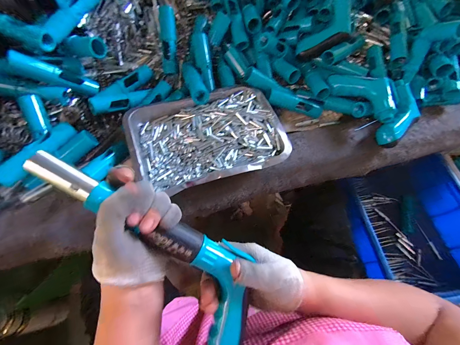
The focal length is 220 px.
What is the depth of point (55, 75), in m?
0.347
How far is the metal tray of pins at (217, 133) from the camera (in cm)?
37.5
